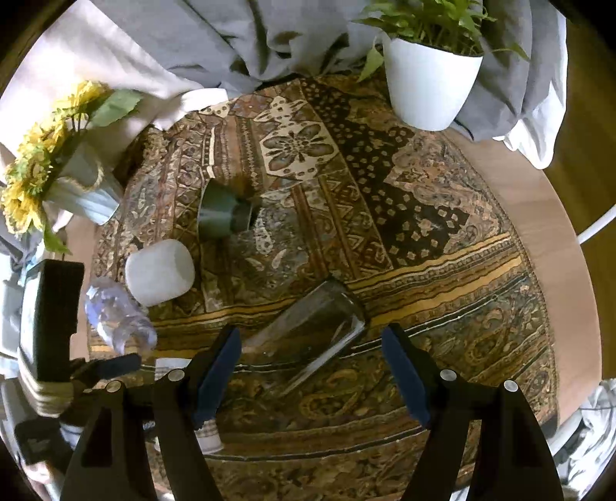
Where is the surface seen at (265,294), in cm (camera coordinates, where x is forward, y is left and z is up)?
(24.0, 4.8, -3.1)

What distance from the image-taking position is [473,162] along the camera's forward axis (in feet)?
0.86

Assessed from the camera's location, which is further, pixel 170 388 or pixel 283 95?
pixel 283 95

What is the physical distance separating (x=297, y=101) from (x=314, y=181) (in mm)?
204

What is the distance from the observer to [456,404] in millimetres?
55

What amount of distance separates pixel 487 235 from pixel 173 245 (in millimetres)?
356

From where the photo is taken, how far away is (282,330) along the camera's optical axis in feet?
0.54

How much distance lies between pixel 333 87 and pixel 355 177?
0.22 meters

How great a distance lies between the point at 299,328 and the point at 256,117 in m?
0.37

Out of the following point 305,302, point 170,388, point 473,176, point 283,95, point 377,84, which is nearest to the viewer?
point 170,388

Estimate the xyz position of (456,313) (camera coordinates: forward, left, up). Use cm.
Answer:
(20.3, -14.6, -4.9)

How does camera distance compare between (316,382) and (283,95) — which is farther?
(283,95)

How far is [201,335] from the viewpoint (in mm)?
234

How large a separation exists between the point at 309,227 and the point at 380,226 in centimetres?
7.8

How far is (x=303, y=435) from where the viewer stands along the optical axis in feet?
0.60

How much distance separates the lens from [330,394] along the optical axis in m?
0.20

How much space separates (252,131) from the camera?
1.117 ft

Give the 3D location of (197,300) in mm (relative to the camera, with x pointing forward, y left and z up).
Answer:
(250, 131, -41)

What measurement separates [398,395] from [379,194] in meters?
0.22

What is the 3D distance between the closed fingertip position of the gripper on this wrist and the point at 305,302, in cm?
4.1

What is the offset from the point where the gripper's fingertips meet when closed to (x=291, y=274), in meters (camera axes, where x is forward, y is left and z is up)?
(0.114, 0.021, 0.026)

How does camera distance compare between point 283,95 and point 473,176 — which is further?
point 283,95

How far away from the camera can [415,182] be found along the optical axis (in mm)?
262

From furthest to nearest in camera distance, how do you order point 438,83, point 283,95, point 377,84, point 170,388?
point 283,95
point 377,84
point 438,83
point 170,388

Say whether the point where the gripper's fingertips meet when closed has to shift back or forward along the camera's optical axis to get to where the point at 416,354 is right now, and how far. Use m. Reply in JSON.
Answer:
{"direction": "back", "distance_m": 0.045}

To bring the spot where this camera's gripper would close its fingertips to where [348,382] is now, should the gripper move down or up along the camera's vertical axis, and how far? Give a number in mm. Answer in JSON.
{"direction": "down", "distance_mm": 72}

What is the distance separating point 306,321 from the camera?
0.536 ft
